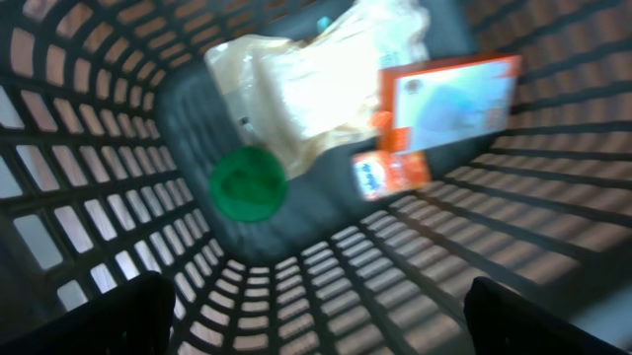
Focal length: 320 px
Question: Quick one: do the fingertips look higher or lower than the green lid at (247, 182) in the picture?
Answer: lower

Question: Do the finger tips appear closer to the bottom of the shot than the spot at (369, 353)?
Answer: no

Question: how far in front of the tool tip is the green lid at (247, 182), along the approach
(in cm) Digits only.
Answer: 17

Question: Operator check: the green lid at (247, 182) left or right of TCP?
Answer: left

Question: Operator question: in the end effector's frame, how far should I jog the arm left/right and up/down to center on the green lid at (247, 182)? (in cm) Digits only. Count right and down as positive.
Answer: [-6, 5]

